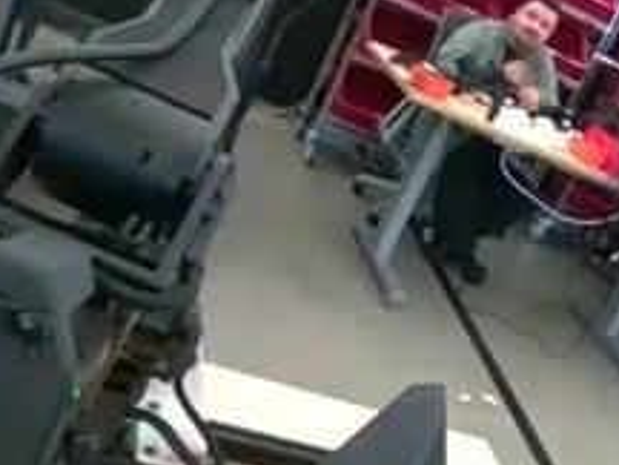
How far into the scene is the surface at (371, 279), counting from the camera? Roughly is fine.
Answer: 3.5 m
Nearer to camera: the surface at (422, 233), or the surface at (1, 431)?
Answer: The surface at (1, 431)
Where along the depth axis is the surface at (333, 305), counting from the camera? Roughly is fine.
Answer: 3.2 m
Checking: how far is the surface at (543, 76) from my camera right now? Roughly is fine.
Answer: 3.5 m
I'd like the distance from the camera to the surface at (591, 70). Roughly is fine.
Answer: 4.5 m
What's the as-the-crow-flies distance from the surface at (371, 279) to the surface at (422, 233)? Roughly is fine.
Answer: 0.5 m
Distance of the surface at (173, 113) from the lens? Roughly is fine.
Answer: 0.4 m
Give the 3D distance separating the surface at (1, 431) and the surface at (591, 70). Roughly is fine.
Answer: 4.5 m
